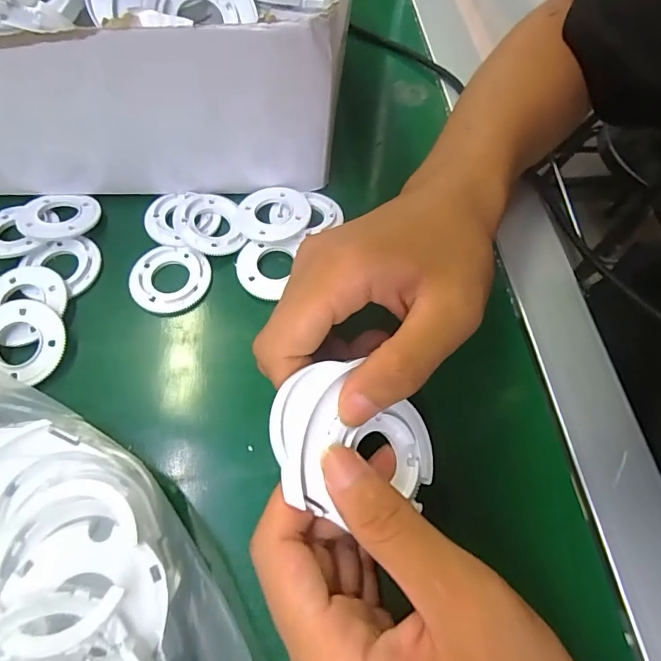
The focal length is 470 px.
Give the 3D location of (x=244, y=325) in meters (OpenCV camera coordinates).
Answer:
(-0.045, -0.004, 0.246)

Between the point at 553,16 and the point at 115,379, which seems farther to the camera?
the point at 553,16

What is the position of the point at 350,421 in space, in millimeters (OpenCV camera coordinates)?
(7, 31, 175)

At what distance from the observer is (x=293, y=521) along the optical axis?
0.532ft

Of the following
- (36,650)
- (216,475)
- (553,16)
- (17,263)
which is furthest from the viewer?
(553,16)

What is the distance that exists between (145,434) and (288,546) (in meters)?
0.105

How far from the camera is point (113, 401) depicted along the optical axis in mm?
233

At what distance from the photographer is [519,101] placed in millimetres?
246

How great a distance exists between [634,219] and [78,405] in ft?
1.014

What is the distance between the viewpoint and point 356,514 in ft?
0.507

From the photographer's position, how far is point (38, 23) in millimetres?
167

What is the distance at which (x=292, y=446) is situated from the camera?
0.162 metres

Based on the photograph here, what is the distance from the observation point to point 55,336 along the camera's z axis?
0.762 feet

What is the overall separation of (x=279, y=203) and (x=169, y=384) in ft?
0.400

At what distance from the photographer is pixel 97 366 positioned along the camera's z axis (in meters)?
0.241

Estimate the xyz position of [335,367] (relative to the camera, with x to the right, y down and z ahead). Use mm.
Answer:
(2, 12, 176)

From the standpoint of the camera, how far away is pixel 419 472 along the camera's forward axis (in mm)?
193

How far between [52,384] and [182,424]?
0.224ft

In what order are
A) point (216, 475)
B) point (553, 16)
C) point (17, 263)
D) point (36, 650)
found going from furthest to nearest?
point (553, 16) > point (17, 263) > point (216, 475) > point (36, 650)

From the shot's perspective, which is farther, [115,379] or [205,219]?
[205,219]

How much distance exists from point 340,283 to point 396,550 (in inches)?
3.31

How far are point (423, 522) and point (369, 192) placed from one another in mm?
690

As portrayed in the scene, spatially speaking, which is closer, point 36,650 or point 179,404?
point 36,650
